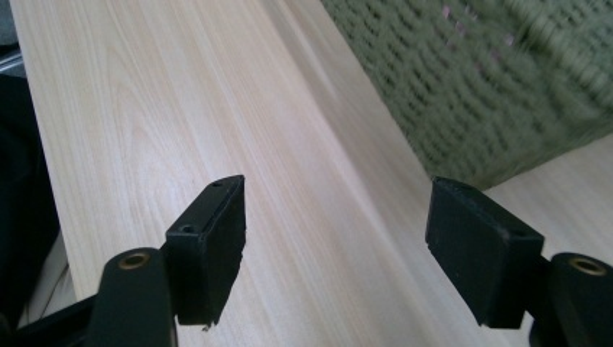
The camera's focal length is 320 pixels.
- measured depth of point 136,195: 217 mm
- the basket wall @ 490,93 camera depth: 131 mm
